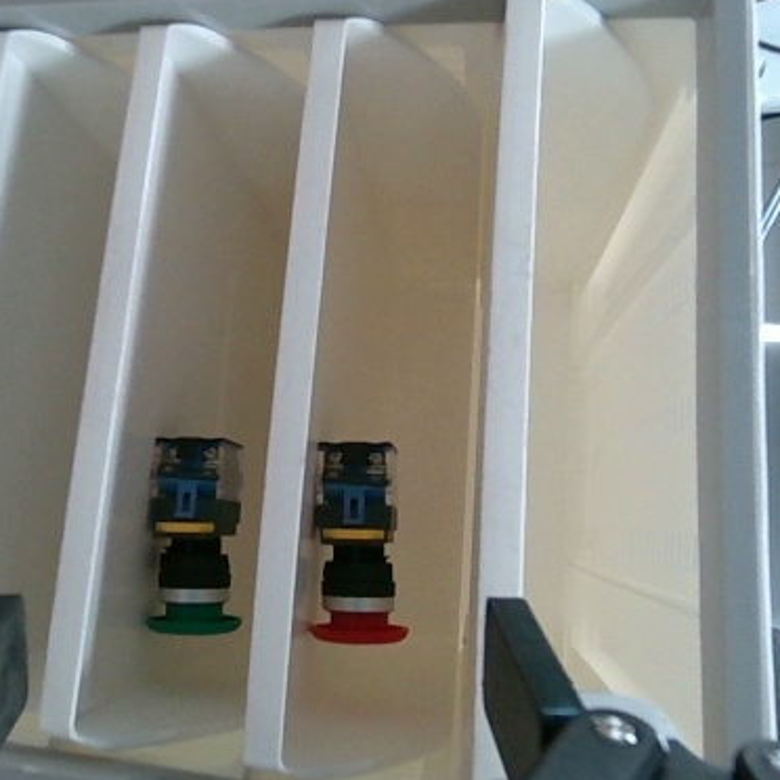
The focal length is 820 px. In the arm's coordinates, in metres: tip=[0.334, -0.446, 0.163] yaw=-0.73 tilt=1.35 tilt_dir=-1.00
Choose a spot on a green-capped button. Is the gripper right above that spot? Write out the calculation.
Green-capped button: at (196, 539)
Where the gripper would land: left of the picture
Offset right in the picture ≈ 0.129 m
Offset up in the picture ≈ -0.069 m
Picture right, in the arm's axes = (cos(yaw), sin(yaw)) = (cos(-0.73), sin(-0.73)) = (0.745, -0.667)
Picture up, in the arm's axes = (-sin(yaw), cos(yaw)) = (0.667, 0.745)
Move = offset right · picture right + offset up · picture up = 0.129 · (0.745, -0.667) + (-0.069) · (0.667, 0.745) = (0.050, -0.137) m
Target = tip + move = (0.334, -0.446) + (0.050, -0.137) = (0.384, -0.583) m
Length of the move = √(0.050² + (-0.137)²) = 0.146 m
Lined up (within 0.02 m)? 0.146 ≥ 0.02, so no
